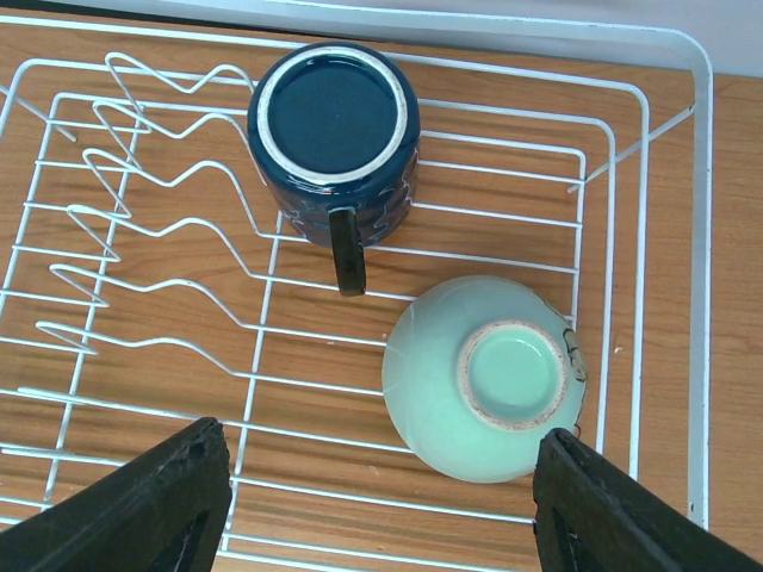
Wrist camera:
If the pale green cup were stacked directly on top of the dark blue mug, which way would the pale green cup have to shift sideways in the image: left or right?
left

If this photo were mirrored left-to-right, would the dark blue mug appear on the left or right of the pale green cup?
right

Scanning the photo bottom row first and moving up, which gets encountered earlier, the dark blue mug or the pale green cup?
the pale green cup

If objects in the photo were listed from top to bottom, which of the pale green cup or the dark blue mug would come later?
the pale green cup

